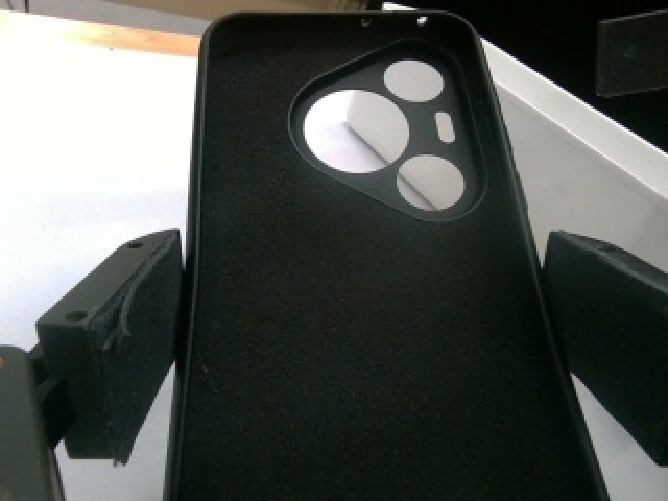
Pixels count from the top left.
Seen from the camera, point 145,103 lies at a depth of 29.4 cm.
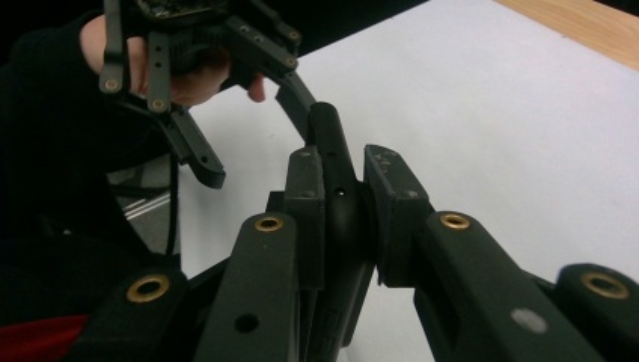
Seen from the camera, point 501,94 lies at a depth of 35.5 cm.
